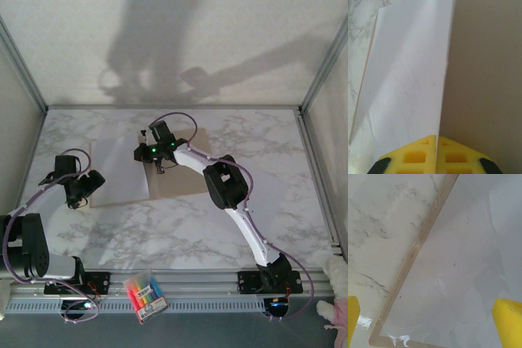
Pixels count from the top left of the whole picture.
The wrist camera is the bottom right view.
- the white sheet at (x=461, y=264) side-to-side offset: 3.5 centimeters to the right
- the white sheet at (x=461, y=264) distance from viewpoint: 14.0 centimeters
